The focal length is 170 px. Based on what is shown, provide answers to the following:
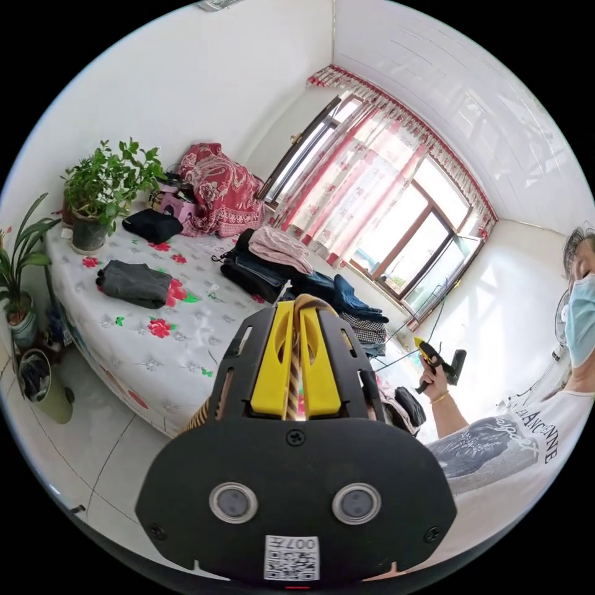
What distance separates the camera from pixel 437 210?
2123 mm

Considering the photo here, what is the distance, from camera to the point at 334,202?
6.782 ft

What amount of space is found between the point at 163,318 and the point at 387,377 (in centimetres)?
152.0

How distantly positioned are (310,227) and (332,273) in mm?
717

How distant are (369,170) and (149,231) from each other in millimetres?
2541

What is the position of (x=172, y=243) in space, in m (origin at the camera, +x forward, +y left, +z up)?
(0.931, 0.834, 0.385)

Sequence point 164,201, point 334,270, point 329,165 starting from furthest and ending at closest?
point 334,270
point 329,165
point 164,201

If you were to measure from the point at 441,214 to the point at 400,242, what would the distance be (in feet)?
3.27

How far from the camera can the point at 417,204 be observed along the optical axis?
2160 millimetres

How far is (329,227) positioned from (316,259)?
48.5 cm

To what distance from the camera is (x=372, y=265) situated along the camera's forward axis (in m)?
2.66

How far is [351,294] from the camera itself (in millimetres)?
1167

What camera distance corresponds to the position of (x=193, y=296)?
2.415 feet

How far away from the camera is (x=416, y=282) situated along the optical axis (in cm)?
266.0

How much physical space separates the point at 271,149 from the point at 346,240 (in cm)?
154.2

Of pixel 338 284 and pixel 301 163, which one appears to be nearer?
pixel 338 284

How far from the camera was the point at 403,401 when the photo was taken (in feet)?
3.06

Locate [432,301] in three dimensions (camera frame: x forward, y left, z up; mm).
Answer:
(2468, -2302, 13)

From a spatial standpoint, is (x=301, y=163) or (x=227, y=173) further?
(x=301, y=163)

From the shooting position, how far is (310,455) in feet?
0.14

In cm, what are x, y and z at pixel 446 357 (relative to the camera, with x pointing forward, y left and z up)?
(190.2, -213.8, -79.6)

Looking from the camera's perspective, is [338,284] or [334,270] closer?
[338,284]

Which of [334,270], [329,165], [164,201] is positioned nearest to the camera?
[164,201]
